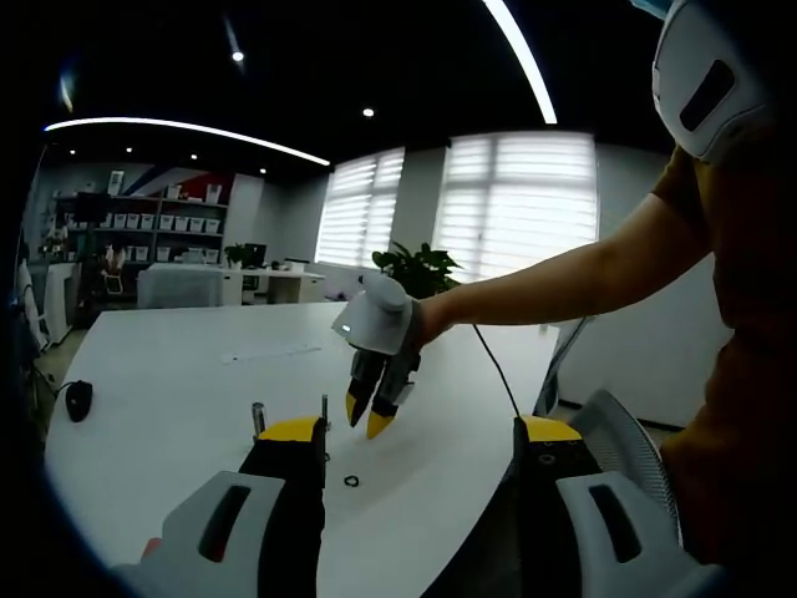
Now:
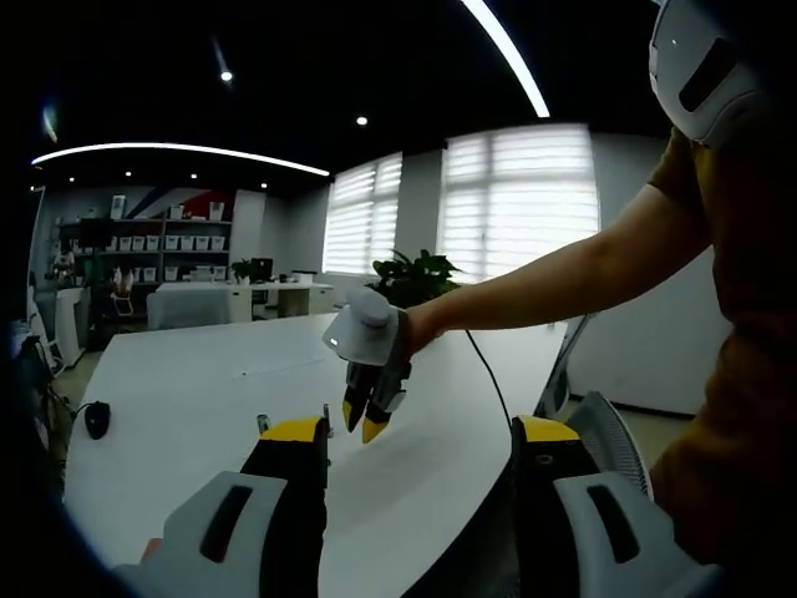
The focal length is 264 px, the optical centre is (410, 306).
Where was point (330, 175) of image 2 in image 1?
[330, 165]
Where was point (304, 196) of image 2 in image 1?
[302, 184]
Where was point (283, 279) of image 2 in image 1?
[275, 266]
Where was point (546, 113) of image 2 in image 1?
[553, 120]
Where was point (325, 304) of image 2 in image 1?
[316, 294]
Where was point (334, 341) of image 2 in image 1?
[346, 328]
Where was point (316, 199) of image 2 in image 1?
[315, 189]
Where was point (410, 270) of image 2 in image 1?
[409, 264]
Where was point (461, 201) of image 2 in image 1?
[461, 200]
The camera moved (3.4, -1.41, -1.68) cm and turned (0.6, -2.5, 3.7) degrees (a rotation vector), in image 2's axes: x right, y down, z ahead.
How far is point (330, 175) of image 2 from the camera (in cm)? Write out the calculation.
Match in image 1: (330, 165)
Lens distortion: too large to triangulate
Depth ≈ 339.0 cm
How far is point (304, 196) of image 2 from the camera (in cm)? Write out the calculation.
Match in image 1: (302, 184)
Lens distortion: too large to triangulate
Depth ≈ 370.5 cm
